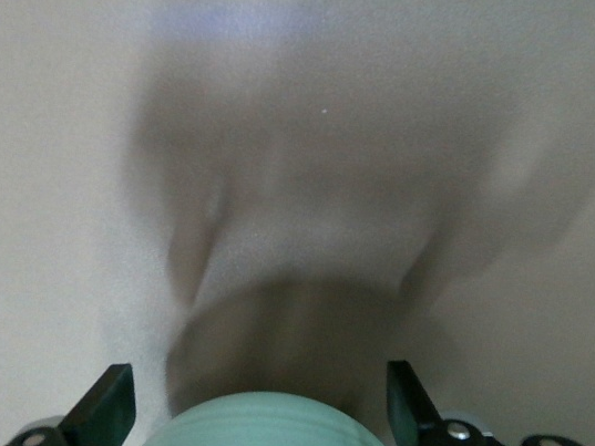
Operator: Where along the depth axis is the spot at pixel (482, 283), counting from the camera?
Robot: The z-distance from the camera to the spot at pixel (482, 283) is 6.5 inches.
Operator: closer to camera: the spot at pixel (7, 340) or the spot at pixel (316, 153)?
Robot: Looking at the spot at pixel (7, 340) and the spot at pixel (316, 153), the camera sits closer to the spot at pixel (316, 153).
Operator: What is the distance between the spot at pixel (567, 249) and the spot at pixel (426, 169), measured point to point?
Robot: Measured point to point, the spot at pixel (567, 249) and the spot at pixel (426, 169) are 2.4 inches apart.
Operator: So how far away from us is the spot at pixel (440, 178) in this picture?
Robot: In this image, the depth of the spot at pixel (440, 178) is roughly 5.8 inches.
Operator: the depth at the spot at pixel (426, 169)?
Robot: Measured from the camera, the spot at pixel (426, 169) is 5.8 inches away.
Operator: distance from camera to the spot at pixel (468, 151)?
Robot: In this image, the depth of the spot at pixel (468, 151) is roughly 5.6 inches.
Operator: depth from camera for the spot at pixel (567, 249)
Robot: The camera is separated from the spot at pixel (567, 249) by 6.2 inches.
